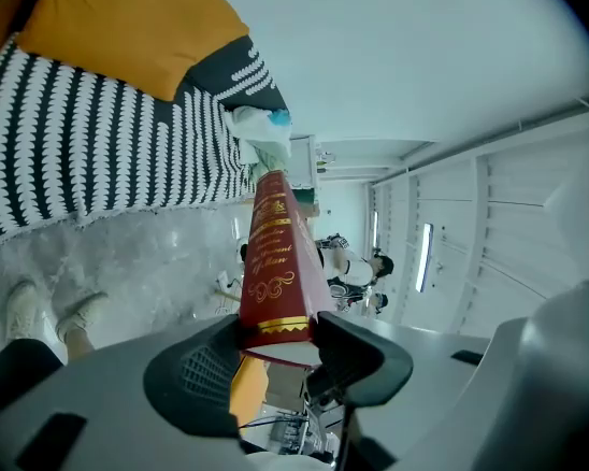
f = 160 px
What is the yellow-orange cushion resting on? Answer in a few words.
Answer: A black-and-white patterned cover
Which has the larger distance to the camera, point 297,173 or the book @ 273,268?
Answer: Point 297,173 is the farther one.
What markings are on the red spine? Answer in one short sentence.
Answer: It has gold lettering and decorative gold designs.
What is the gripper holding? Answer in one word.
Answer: Book
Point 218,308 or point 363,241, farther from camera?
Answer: It would be point 363,241.
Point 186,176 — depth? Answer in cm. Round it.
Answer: 49 centimetres, roughly.
